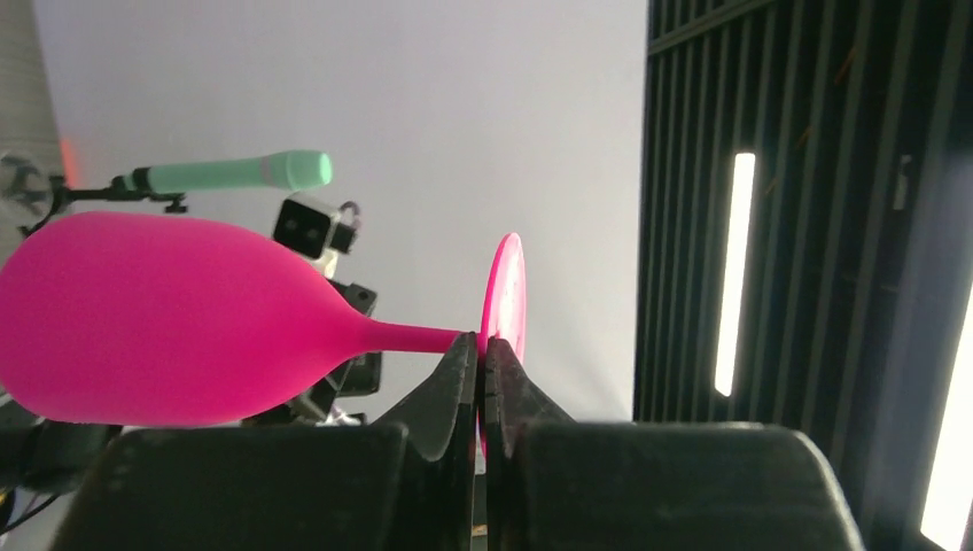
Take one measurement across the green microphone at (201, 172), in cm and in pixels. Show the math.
Physical size ≈ 23.7 cm
Edge pixels: (125, 174), (330, 170)
Apparent size = √((330 - 125)² + (174 - 170)²) = 205 px
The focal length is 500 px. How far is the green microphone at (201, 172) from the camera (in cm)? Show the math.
Distance = focal length · physical size / apparent size = 500 · 23.7 / 205 = 57.8 cm
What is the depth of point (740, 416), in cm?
234.1
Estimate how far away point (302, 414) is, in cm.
32.1
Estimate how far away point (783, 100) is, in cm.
195.6
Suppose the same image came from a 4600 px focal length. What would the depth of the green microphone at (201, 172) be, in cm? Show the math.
Distance = focal length · physical size / apparent size = 4600 · 23.7 / 205 = 531.8 cm
